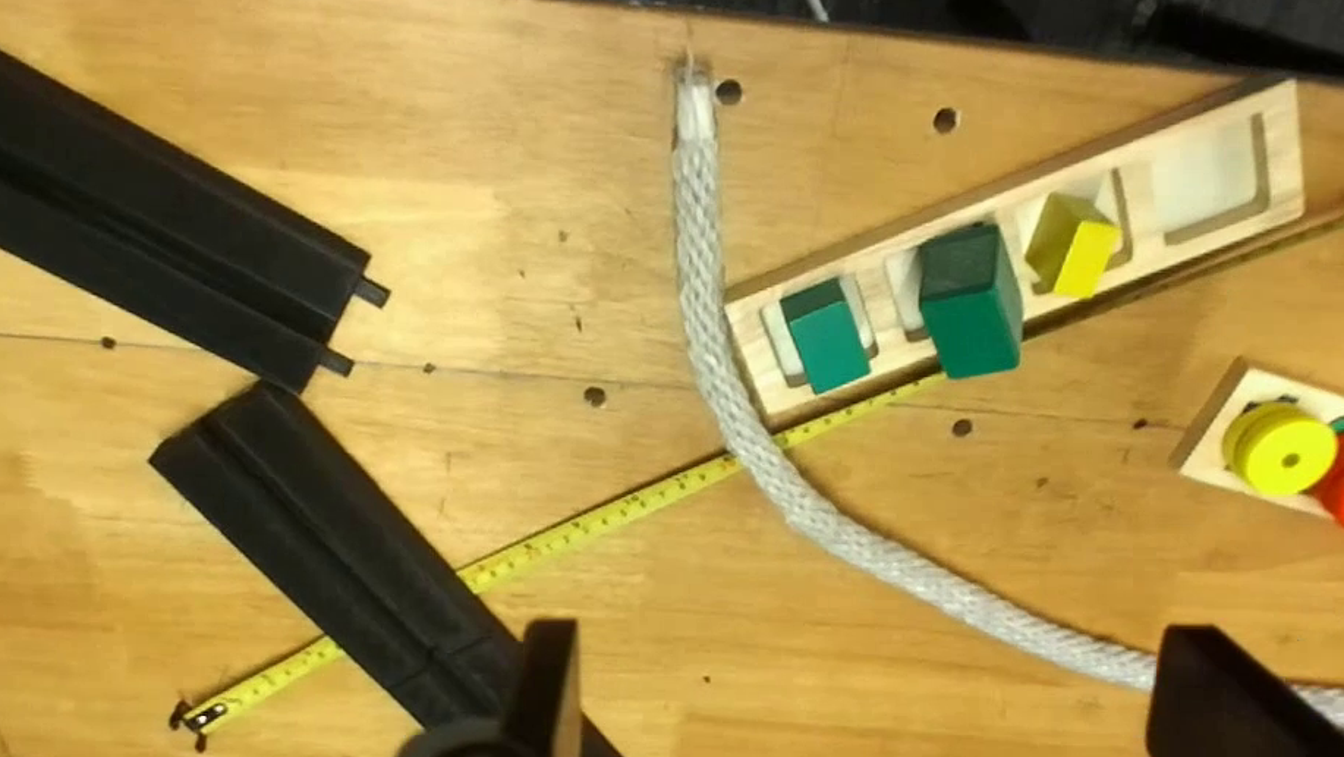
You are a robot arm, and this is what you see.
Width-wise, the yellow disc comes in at 1.8 in.
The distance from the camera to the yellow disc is 17.7 in.
